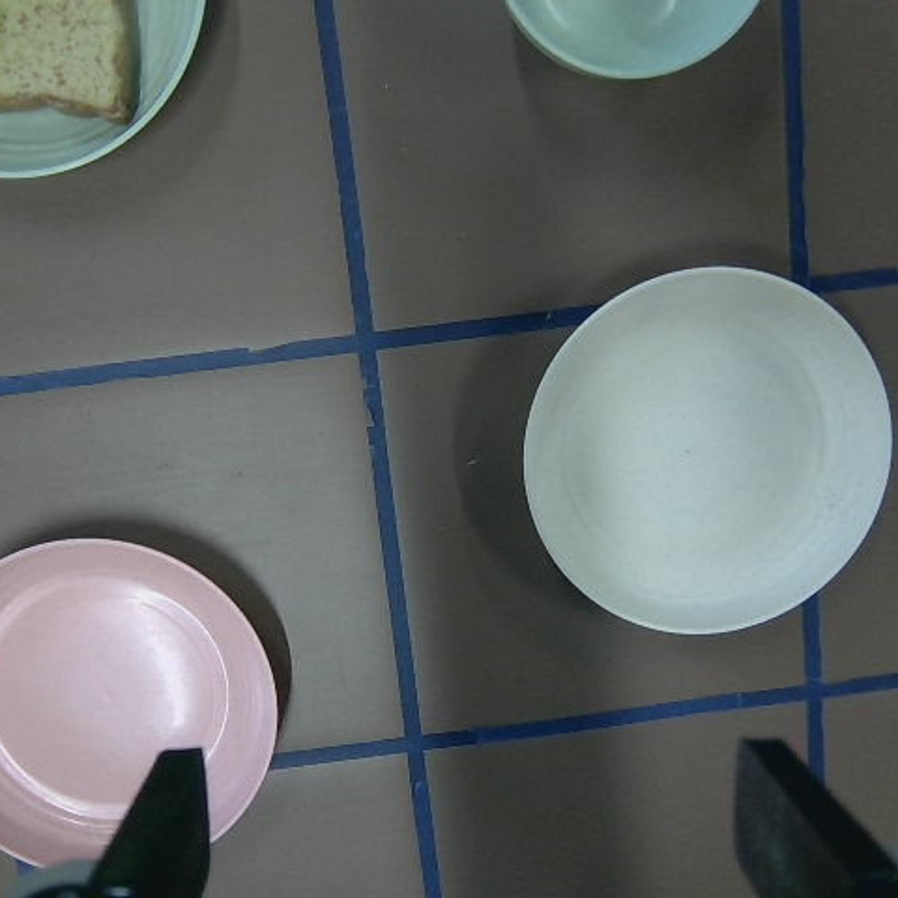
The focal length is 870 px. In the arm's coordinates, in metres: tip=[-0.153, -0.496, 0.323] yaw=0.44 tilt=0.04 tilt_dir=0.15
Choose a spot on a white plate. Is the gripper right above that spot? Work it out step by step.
White plate: pixel (711, 421)
Spot straight below the gripper: (403, 480)
Gap right in the picture ≈ 0.173 m
Gap up in the picture ≈ 0.029 m
Picture right, in the arm's axes = (cos(yaw), sin(yaw)) = (cos(0.44), sin(0.44)) = (0.905, 0.426)
Picture up, in the arm's axes = (-sin(yaw), cos(yaw)) = (-0.426, 0.905)
Move = gap right * picture right + gap up * picture up = 0.173 * (0.905, 0.426) + 0.029 * (-0.426, 0.905) = (0.144, 0.100) m
Goal = tip + move = (-0.153, -0.496) + (0.144, 0.100) = (-0.009, -0.396) m
Length of the move = sqrt(0.144^2 + 0.100^2) = 0.175 m
Lined up (within 0.02 m)? 0.175 >= 0.02, so no
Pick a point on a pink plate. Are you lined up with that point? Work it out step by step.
Pink plate: pixel (86, 655)
Spot straight below the gripper: (403, 480)
Gap right in the picture ≈ -0.186 m
Gap up in the picture ≈ -0.097 m
Picture right, in the arm's axes = (cos(yaw), sin(yaw)) = (cos(0.44), sin(0.44)) = (0.905, 0.426)
Picture up, in the arm's axes = (-sin(yaw), cos(yaw)) = (-0.426, 0.905)
Move = gap right * picture right + gap up * picture up = -0.186 * (0.905, 0.426) + (-0.097) * (-0.426, 0.905) = (-0.127, -0.167) m
Goal = tip + move = (-0.153, -0.496) + (-0.127, -0.167) = (-0.280, -0.663) m
Length of the move = sqrt((-0.127)^2 + (-0.167)^2) = 0.210 m
Lined up (within 0.02 m)? 0.210 >= 0.02, so no
